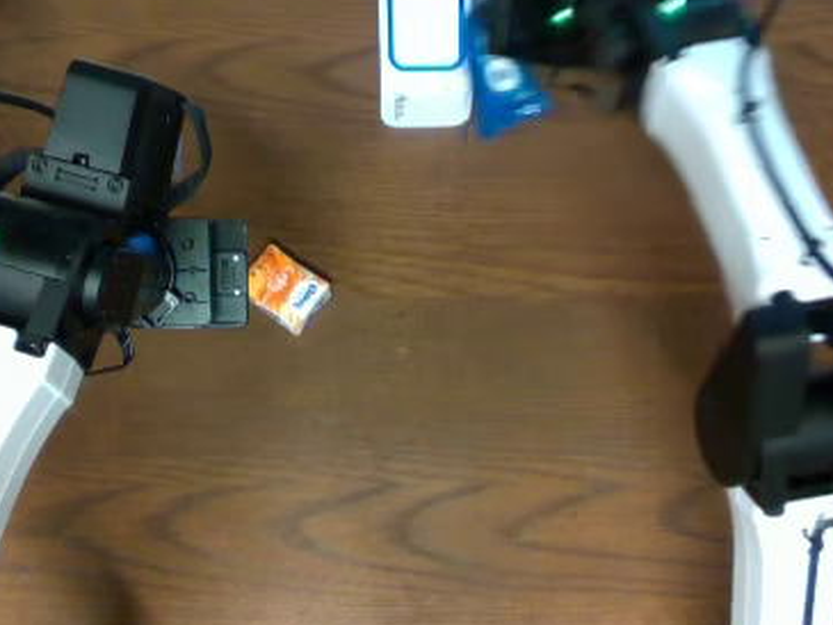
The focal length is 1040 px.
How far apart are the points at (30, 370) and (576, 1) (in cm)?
50.0
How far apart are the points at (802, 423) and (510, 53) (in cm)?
36.8
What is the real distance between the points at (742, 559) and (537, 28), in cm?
40.2
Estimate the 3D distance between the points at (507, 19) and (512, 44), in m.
0.019
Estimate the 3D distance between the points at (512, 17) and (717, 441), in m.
0.358
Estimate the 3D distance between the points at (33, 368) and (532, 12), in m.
0.507
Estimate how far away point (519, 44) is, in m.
0.780
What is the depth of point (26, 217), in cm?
43.9
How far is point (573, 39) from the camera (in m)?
0.739
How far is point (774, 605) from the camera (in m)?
0.621
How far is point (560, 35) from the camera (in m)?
0.749
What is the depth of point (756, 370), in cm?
52.7
